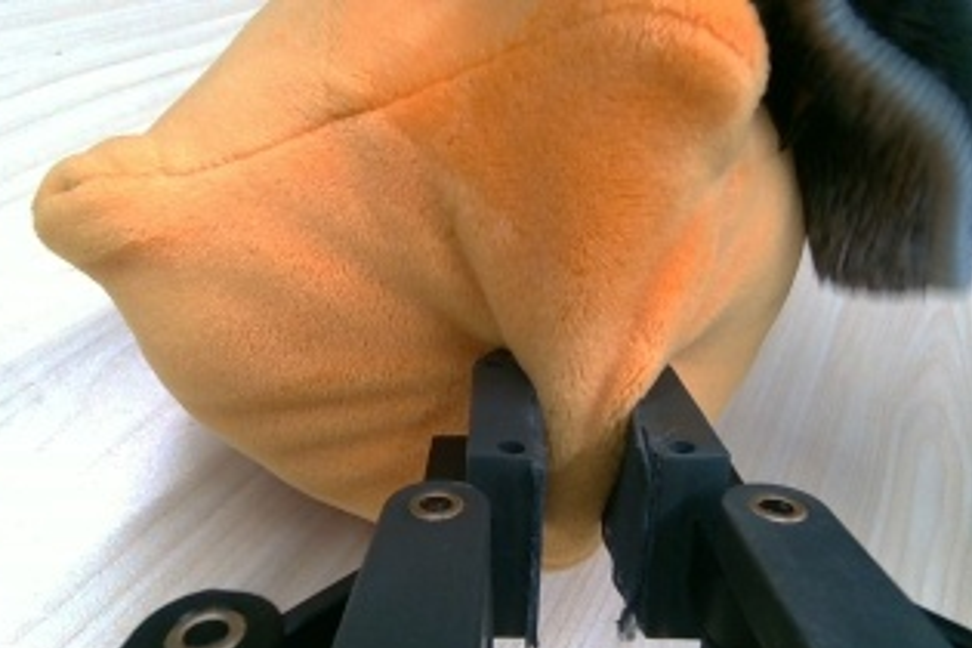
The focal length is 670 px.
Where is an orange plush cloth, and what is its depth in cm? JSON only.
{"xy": [448, 177], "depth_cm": 9.8}
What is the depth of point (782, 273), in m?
0.12
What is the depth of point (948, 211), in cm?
11.7
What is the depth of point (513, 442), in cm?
7.8
